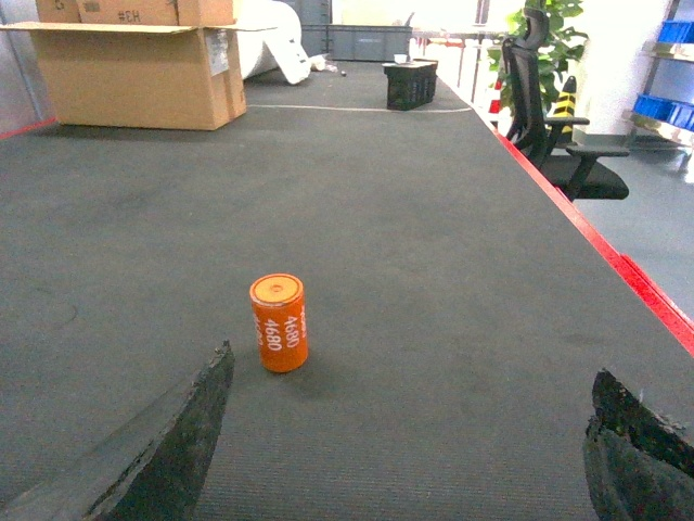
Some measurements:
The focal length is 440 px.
the orange cap at (279, 323) or pixel (292, 41) nearer to camera
Use a full sentence. -> Out of the orange cap at (279, 323) and pixel (292, 41), closest to the camera is the orange cap at (279, 323).
Give me the depth of pixel (393, 424). Answer in cm. Use a full sentence. -> Seen from the camera, pixel (393, 424) lies at a depth of 35.9 cm.
Does pixel (432, 72) lie farther from the camera than pixel (295, 396)? Yes or no? -> yes
Given 100 cm, is pixel (196, 357) nearer the camera than that? Yes or no? -> yes
How far back from the lens is pixel (209, 346)? Answer in cm. Use a full sentence. -> Pixel (209, 346) has a depth from the camera of 43.3 cm.
What is the distance between the camera and pixel (445, 384)? Answer in cm. Use a full sentence. -> By my estimate, pixel (445, 384) is 39.8 cm from the camera.
